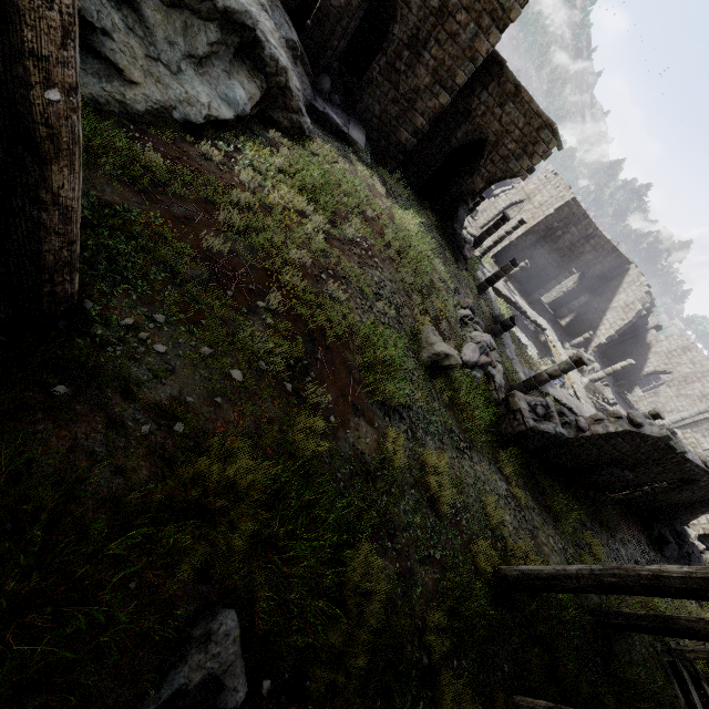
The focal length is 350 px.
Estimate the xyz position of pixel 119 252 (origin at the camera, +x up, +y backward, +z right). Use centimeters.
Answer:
(111, -384, -255)

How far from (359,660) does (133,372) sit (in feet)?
12.7

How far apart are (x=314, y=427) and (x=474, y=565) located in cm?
488

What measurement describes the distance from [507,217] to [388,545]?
782 inches

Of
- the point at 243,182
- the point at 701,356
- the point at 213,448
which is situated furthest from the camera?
the point at 701,356

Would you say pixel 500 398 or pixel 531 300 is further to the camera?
pixel 531 300

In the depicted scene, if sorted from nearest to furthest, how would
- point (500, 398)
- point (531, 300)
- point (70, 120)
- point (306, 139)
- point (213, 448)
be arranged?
point (70, 120) → point (213, 448) → point (306, 139) → point (500, 398) → point (531, 300)

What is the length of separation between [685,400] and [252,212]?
4075cm

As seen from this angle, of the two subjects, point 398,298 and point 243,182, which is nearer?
point 243,182

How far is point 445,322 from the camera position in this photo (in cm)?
1172

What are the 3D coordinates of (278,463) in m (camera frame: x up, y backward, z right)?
(-1.27, -4.12, -0.88)

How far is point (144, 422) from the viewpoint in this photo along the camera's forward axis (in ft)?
10.0

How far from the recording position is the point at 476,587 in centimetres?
643

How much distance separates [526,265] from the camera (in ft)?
87.6

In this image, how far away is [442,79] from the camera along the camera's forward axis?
14.4 m

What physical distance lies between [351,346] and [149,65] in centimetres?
591

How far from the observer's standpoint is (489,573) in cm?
720

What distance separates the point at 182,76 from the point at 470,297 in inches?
524

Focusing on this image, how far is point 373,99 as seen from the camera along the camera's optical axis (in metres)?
15.0

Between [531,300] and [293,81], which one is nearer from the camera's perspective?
[293,81]

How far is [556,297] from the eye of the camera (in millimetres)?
33062

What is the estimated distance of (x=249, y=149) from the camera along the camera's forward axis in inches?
307

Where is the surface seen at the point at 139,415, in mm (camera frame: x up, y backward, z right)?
(-527, -3037, -1846)
